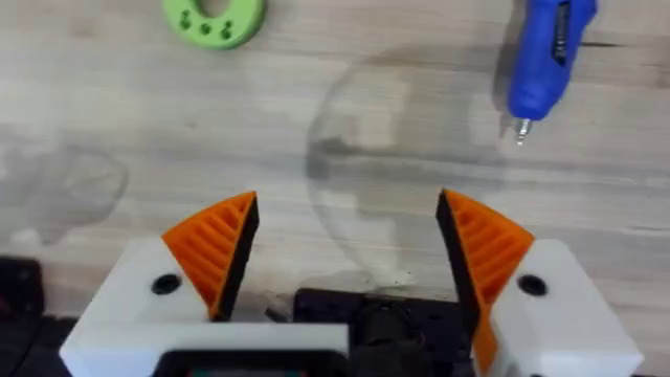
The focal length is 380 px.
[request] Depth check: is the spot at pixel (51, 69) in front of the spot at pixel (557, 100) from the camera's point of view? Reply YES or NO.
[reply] NO.
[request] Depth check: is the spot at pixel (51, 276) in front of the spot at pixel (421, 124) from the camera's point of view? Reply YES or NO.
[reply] NO.
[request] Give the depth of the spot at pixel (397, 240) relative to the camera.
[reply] Around 0.409 metres.
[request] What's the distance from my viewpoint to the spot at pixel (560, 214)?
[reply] The depth is 0.391 metres.
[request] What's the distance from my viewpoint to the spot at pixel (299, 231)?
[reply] About 0.413 metres from the camera.
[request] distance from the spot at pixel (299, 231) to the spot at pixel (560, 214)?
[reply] About 0.270 metres apart.
